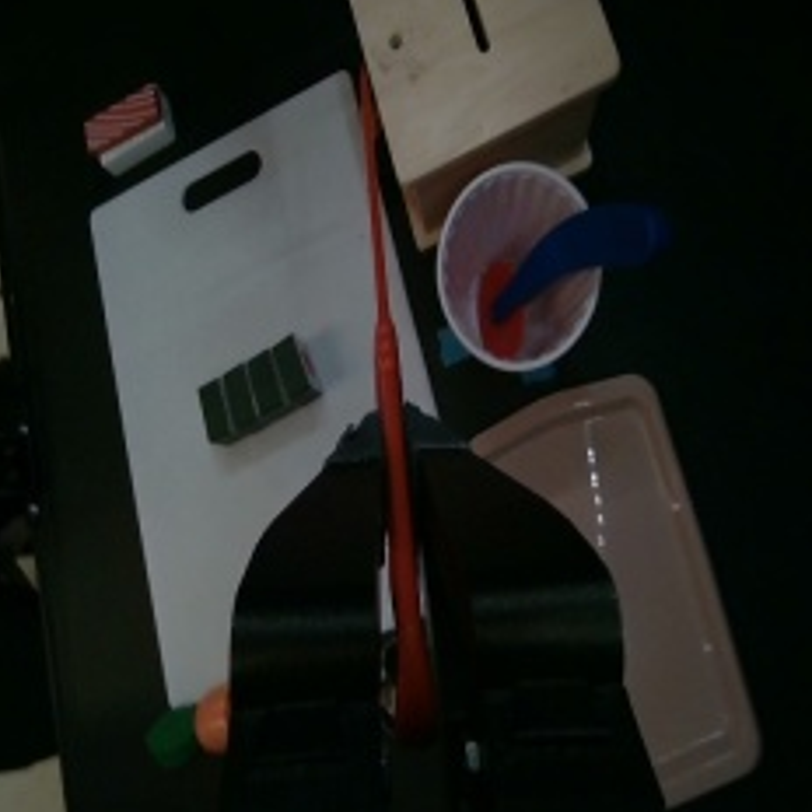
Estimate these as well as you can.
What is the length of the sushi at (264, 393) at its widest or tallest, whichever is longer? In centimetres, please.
9.5 cm
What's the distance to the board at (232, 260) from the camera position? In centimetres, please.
50.9 cm
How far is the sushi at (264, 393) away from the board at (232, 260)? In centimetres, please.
11.9 cm
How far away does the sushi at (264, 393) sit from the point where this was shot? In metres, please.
0.444 m
